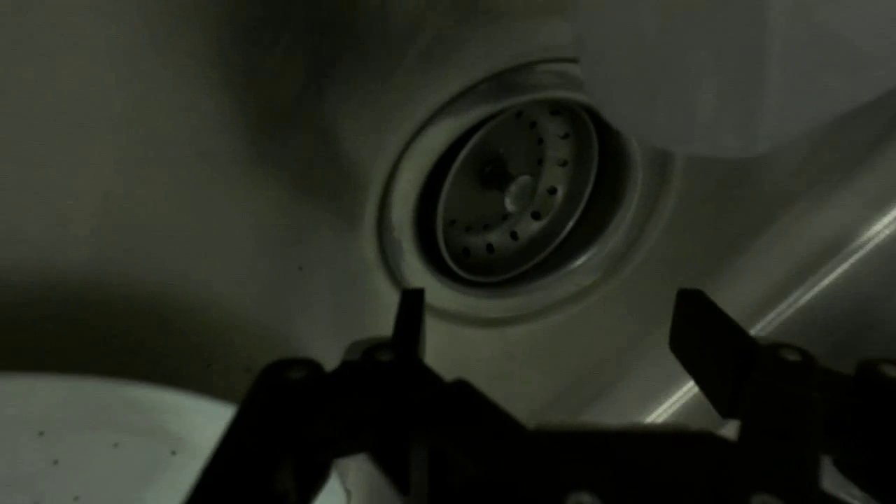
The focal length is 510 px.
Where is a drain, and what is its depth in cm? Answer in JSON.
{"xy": [498, 302], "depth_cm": 21.7}
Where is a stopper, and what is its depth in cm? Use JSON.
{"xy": [519, 194], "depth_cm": 18.6}
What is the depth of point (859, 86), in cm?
10.4
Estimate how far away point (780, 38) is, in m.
0.09
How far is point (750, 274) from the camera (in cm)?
23.5
